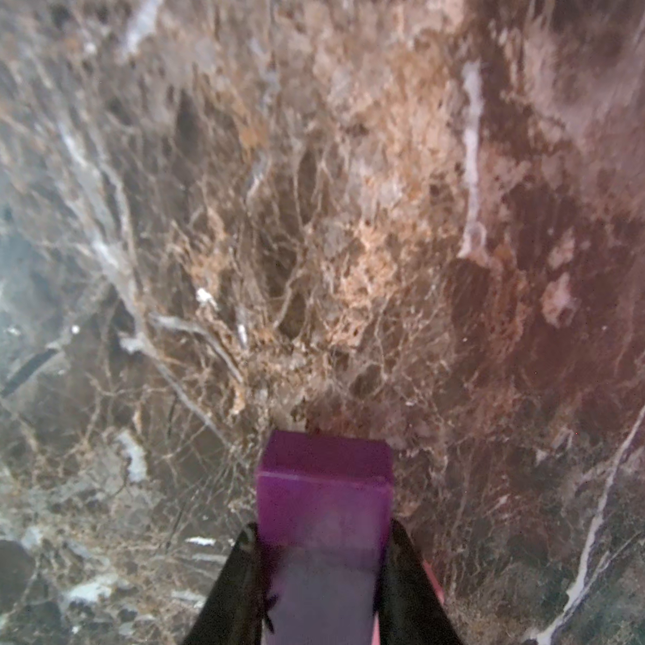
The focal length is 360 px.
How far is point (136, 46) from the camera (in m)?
0.069
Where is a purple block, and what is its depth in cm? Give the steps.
Location: (322, 478)
Edges: (259, 538), (387, 538)
Size in pixels = 387 - 259 = 128 px
Actual size ≈ 2.8 cm
Depth = focal length × actual size / size in pixels = 360 × 2.8 / 128 = 7.9 cm
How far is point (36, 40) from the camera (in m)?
0.066
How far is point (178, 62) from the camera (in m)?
0.071
